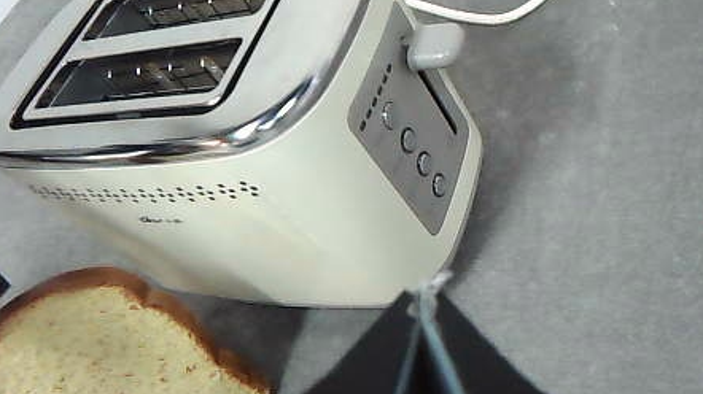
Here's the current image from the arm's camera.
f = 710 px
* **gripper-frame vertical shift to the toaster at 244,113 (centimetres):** down: 2
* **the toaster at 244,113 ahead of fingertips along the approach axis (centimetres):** 20
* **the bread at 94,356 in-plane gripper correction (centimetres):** left: 17, down: 15
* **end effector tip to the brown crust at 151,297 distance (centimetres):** 30
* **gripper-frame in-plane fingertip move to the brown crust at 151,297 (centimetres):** left: 15, down: 13
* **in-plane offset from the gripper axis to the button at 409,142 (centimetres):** left: 1, down: 5
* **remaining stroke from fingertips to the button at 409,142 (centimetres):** 25
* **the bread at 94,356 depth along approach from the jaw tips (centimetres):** 21
